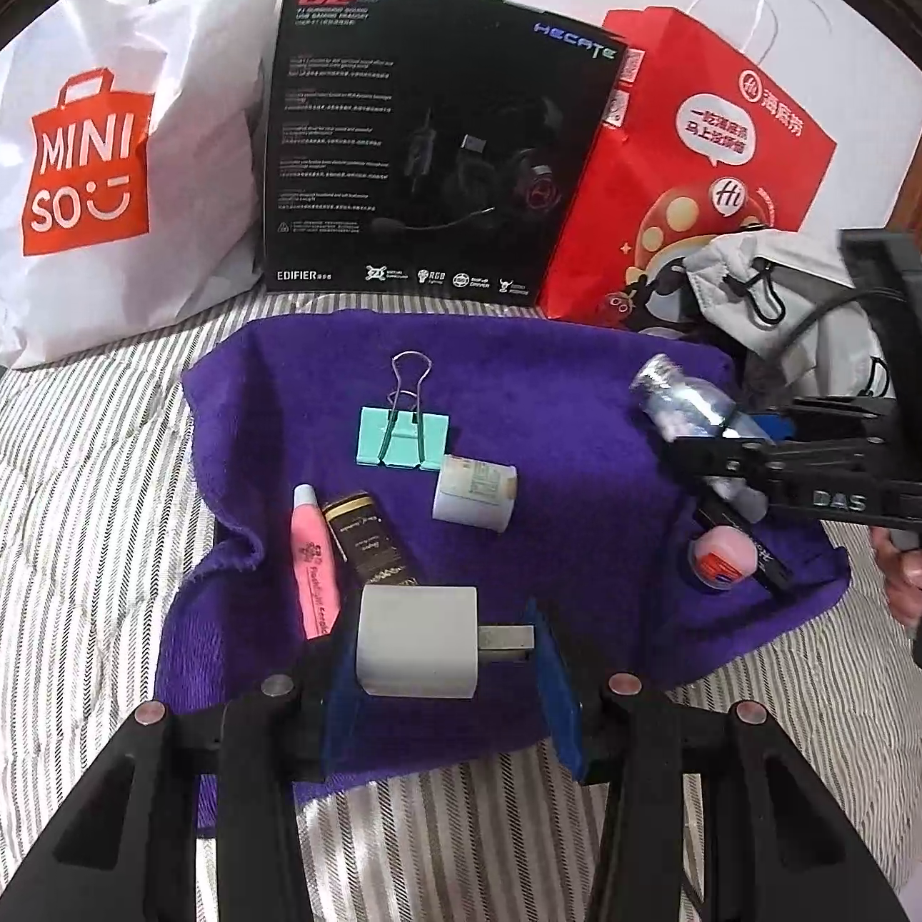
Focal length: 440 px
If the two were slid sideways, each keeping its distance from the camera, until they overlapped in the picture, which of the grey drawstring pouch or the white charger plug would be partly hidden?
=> the grey drawstring pouch
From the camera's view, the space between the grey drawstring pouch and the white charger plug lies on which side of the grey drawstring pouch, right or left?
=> left
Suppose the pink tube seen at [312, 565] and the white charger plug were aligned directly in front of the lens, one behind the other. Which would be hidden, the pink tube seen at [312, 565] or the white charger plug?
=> the pink tube
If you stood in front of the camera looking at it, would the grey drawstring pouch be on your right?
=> no
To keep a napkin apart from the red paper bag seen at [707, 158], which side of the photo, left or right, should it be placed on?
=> left
